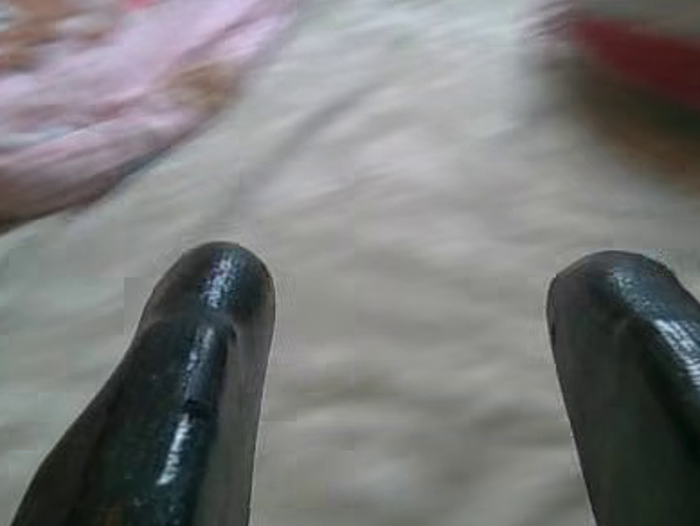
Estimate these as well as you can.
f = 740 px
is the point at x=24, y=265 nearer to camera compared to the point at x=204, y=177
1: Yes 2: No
1
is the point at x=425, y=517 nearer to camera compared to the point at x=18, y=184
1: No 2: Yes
2
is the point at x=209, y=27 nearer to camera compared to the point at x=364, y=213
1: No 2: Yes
1
